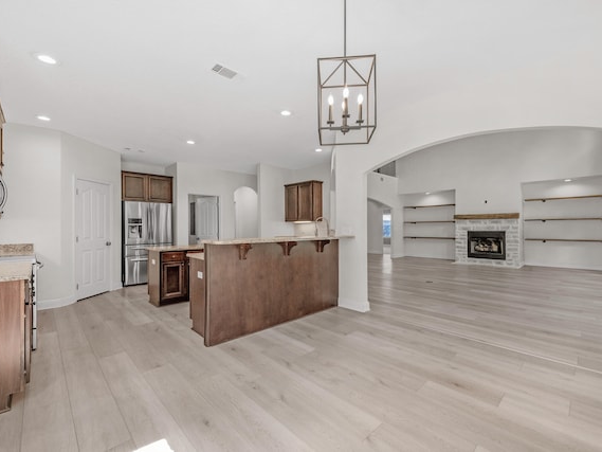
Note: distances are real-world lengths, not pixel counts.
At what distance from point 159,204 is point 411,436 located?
20.1 ft

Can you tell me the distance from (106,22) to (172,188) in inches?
189

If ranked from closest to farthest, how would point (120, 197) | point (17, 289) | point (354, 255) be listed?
point (17, 289), point (354, 255), point (120, 197)

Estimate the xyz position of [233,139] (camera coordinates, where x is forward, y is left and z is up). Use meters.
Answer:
(4.94, 1.19, 1.53)

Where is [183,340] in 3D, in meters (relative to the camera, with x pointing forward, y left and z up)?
(3.10, 1.29, -1.26)

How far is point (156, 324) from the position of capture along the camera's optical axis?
361 centimetres

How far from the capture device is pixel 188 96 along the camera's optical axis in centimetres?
334

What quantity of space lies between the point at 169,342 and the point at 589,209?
1019cm

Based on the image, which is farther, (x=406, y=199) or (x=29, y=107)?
(x=406, y=199)

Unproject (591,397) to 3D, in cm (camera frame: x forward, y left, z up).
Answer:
(197, -210, -124)

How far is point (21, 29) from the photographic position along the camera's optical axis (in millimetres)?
2162

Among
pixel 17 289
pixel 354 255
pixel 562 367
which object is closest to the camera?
pixel 17 289

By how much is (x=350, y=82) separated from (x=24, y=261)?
389cm

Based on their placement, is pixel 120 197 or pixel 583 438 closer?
pixel 583 438

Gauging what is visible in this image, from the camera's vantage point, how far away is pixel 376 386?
216 cm

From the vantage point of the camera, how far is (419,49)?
2429mm

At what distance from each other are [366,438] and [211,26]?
3.02 m

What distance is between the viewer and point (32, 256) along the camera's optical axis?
373 centimetres

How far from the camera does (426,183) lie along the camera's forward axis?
9873 millimetres

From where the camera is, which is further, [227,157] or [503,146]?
[503,146]

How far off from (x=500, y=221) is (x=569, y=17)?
7.42m

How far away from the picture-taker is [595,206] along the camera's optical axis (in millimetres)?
7200

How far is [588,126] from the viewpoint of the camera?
236cm
